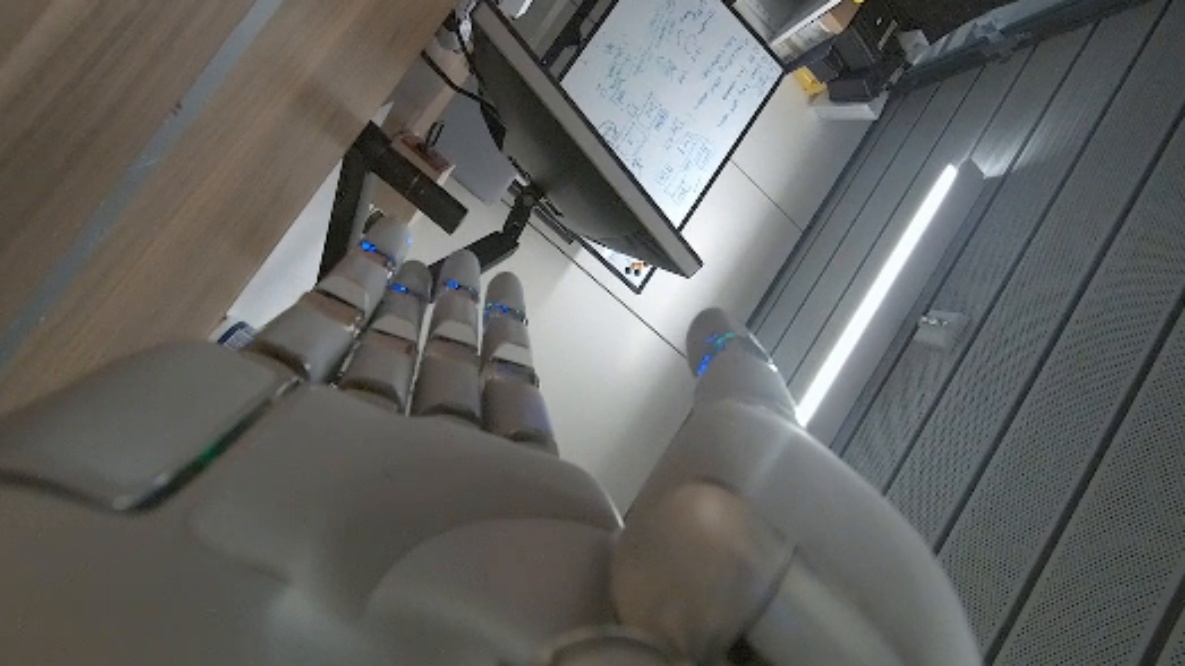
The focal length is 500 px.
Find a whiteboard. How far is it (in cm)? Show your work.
Pixel: (669, 80)
Endpoints: (596, 30), (741, 134)
Size in the image = √((741 − 596)² + (134 − 30)²) = 178 px
Real size ≈ 74.2 cm
Depth = focal length × real size / size in the image = 500 × 74.2 / 178 = 208.4 cm
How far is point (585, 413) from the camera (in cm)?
237.1
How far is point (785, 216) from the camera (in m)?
2.500
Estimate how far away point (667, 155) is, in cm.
209.8
